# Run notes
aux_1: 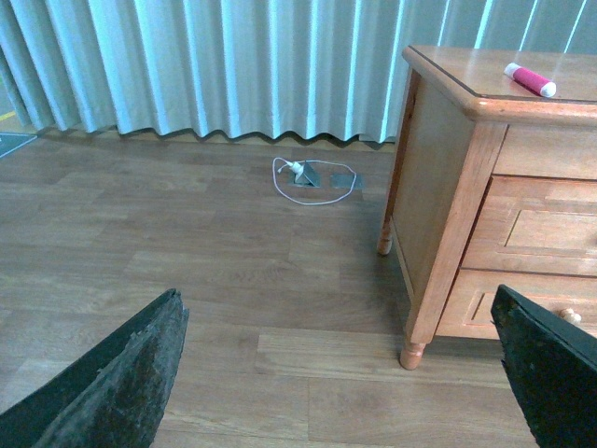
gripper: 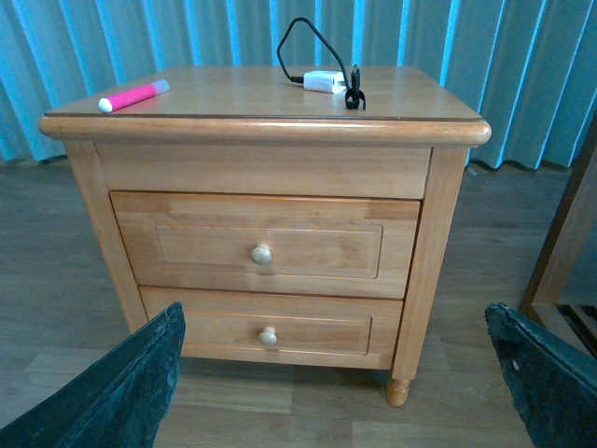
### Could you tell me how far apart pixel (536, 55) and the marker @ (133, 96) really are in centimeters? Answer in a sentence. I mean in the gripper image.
Pixel (536, 55) and the marker @ (133, 96) are 137.8 centimeters apart.

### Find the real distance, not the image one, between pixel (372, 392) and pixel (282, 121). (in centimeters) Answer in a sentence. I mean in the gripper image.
The straight-line distance between pixel (372, 392) and pixel (282, 121) is 51.3 centimeters.

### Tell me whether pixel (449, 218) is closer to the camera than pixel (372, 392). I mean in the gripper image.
yep

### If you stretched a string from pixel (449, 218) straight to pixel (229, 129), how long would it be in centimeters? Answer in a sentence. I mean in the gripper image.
The segment joining pixel (449, 218) and pixel (229, 129) has a length of 26.4 centimeters.

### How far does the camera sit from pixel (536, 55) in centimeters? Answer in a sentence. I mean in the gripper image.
In camera coordinates, pixel (536, 55) has a depth of 126.5 centimeters.

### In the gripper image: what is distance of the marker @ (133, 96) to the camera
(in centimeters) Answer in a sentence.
The distance from the camera to the marker @ (133, 96) is 44.4 centimeters.

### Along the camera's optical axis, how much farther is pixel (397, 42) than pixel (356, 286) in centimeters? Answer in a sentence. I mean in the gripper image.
Along the optical axis, pixel (397, 42) lies beyond pixel (356, 286) by 75.6 centimeters.

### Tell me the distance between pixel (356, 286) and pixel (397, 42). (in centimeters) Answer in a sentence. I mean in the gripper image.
The actual distance between pixel (356, 286) and pixel (397, 42) is close to 106.4 centimeters.

